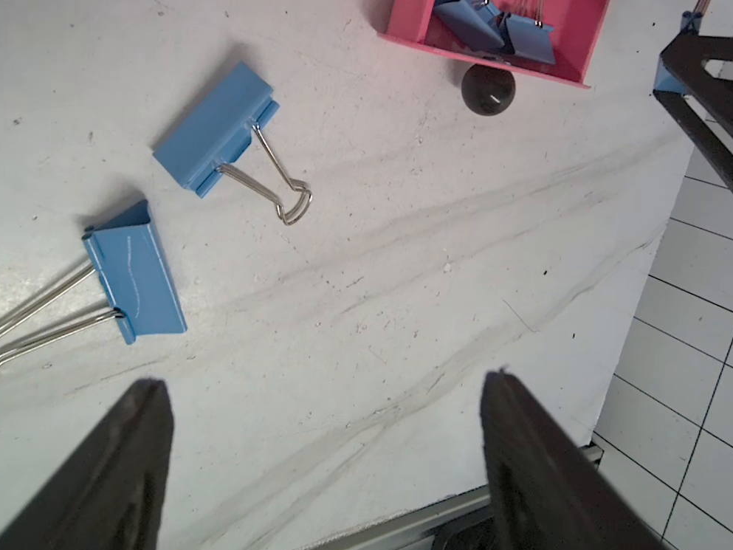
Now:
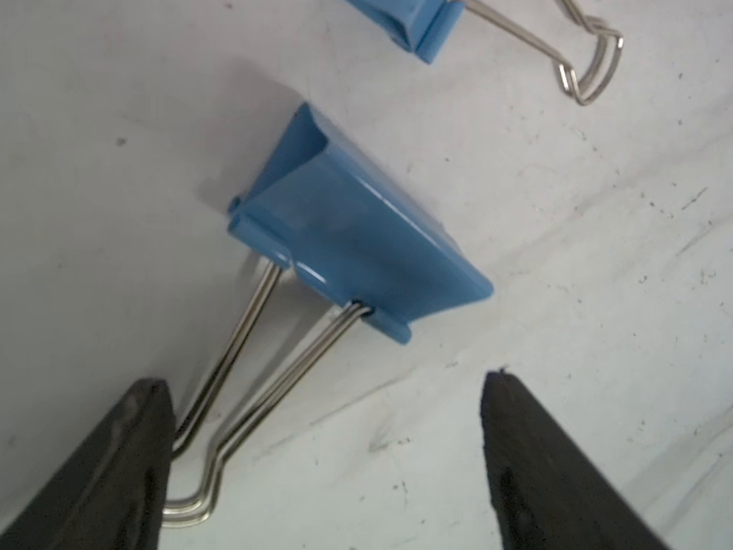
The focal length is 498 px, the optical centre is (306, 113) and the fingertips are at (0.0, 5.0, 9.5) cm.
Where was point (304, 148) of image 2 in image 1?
[135, 219]
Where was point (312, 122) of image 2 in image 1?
[144, 210]
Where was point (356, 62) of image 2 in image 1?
[164, 191]
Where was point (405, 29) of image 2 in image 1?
[188, 183]
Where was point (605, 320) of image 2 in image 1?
[291, 345]
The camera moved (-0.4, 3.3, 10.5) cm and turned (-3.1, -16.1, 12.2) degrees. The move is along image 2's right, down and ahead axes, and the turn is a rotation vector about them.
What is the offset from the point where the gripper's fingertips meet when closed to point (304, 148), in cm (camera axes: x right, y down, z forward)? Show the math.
Same point in image 1: (135, 219)
Lens distortion: small, but non-square pixels can throw off triangulation
Depth ≈ 9.1 cm
Right of the camera = (x - centre x) · depth / focal length = (304 - 306) · 9.1 / 498 = 0.0 cm
Down from the camera = (y - centre y) · depth / focal length = (148 - 113) · 9.1 / 498 = 0.6 cm
Offset = (right, down, depth) - fingertips = (0.0, 0.6, 9.1) - (0.0, 5.0, 9.5) = (0.0, -4.4, -0.4) cm
Between the fingers? no
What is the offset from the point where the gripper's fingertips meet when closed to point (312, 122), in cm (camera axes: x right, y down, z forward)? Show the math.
Same point in image 1: (144, 210)
Lens distortion: small, but non-square pixels can throw off triangulation
Depth ≈ 9.3 cm
Right of the camera = (x - centre x) · depth / focal length = (312 - 306) · 9.3 / 498 = 0.1 cm
Down from the camera = (y - centre y) · depth / focal length = (122 - 113) · 9.3 / 498 = 0.2 cm
Offset = (right, down, depth) - fingertips = (0.1, 0.2, 9.3) - (0.0, 5.0, 9.5) = (0.1, -4.8, -0.2) cm
Between the fingers? no
